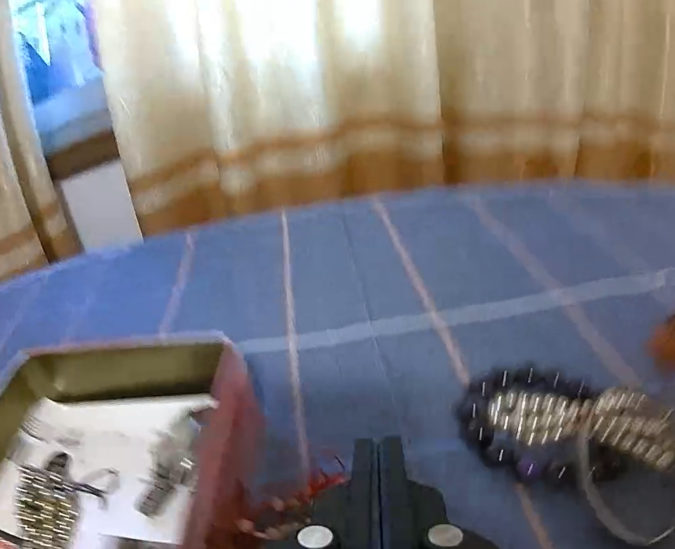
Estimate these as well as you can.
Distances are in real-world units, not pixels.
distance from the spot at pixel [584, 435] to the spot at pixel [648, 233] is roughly 28.4 centimeters
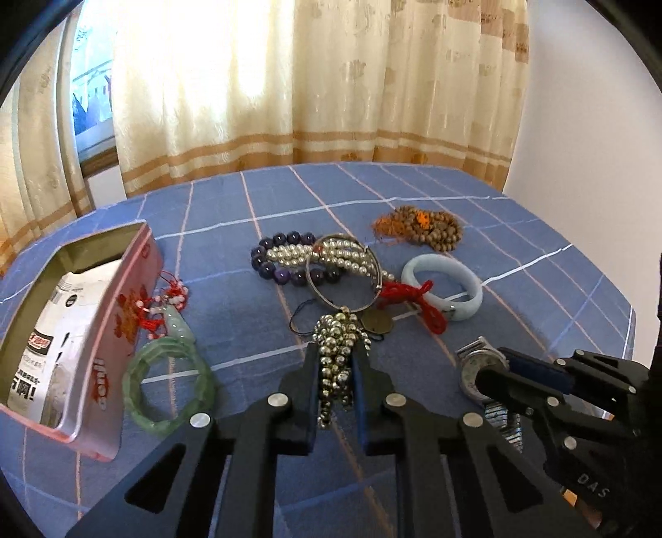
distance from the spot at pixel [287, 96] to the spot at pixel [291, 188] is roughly 46.9 centimeters
